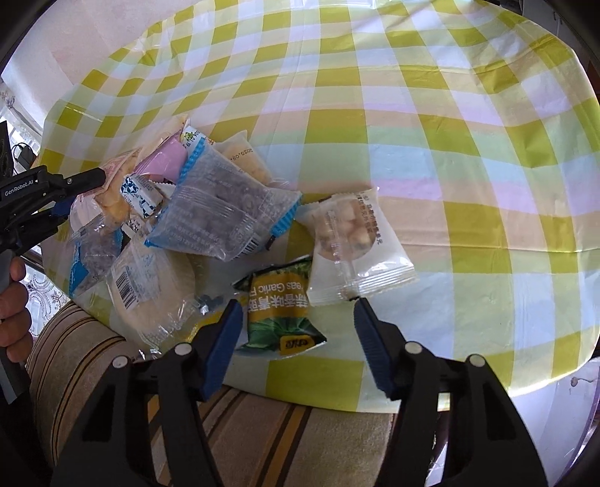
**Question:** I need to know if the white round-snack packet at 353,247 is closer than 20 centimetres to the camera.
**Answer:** Yes

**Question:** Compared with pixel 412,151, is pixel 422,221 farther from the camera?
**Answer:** No

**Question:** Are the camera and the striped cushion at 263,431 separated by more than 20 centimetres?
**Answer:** No

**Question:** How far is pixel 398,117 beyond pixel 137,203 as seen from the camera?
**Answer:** by 4.5 centimetres

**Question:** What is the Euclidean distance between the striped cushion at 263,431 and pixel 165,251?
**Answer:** The distance is about 12.1 centimetres.

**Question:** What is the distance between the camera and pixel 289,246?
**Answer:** Maybe 15.5 centimetres.

